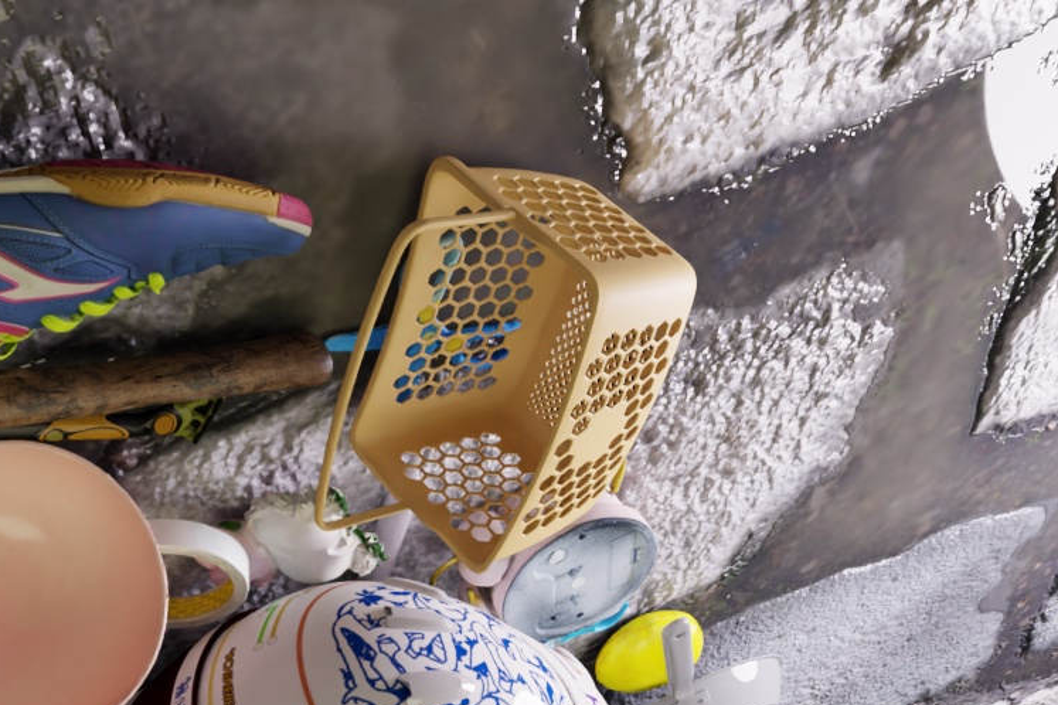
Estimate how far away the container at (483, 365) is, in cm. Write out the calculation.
Opposite edges: (601, 191), (467, 570)
Real span parallel to the image plane ≈ 20.3 cm
Apparent span = √((601 − 467)² + (570 − 191)²) = 402 px
Focal length ≈ 1300 px
Distance from the camera = focal length × real span / apparent span = 1300 × 20.3 / 402 = 65.6 cm
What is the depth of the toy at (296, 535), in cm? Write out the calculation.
Opposite edges: (221, 524), (385, 555)
Real span parallel to the image plane ≈ 10.0 cm
Apparent span = √((385 − 221)² + (555 − 524)²) = 167 px
Distance from the camera = focal length × real span / apparent span = 1300 × 10.0 / 167 = 77.8 cm
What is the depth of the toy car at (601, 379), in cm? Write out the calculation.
Opposite edges: (530, 401), (665, 368)
Real span parallel to the image plane ≈ 8.5 cm
Apparent span = √((665 − 530)² + (401 − 368)²) = 139 px
Distance from the camera = focal length × real span / apparent span = 1300 × 8.5 / 139 = 79.5 cm
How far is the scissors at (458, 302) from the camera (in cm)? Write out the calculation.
Opposite edges: (496, 224), (442, 396)
Real span parallel to the image plane ≈ 10.0 cm
Apparent span = √((496 − 442)² + (396 − 224)²) = 180 px
Distance from the camera = focal length × real span / apparent span = 1300 × 10.0 / 180 = 72.2 cm
